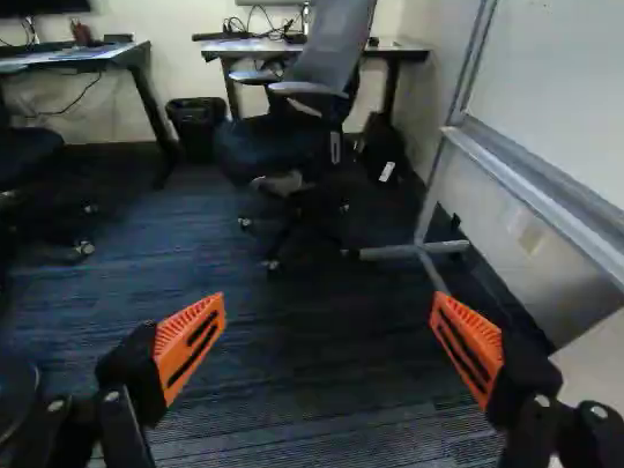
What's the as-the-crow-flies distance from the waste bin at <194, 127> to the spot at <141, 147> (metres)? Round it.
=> approx 0.61 metres
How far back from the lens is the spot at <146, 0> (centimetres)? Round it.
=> Close to 164 centimetres.
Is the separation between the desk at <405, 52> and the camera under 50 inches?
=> No.
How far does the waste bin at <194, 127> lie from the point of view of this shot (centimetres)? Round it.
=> 193 centimetres or so.
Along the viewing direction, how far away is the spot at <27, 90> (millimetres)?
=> About 1889 millimetres from the camera.
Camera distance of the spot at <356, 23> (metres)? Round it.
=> Estimated at 0.91 metres.
